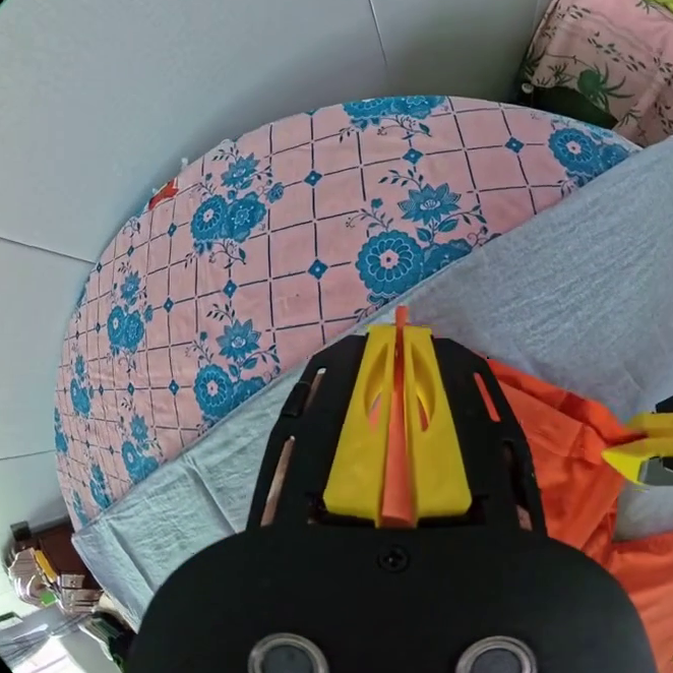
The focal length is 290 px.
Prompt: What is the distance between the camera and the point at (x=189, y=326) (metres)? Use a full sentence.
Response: The point at (x=189, y=326) is at a depth of 0.277 metres.

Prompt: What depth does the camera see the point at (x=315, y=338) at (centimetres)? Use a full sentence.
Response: The point at (x=315, y=338) sits 22.8 centimetres from the camera.

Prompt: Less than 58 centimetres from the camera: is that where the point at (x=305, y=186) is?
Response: yes

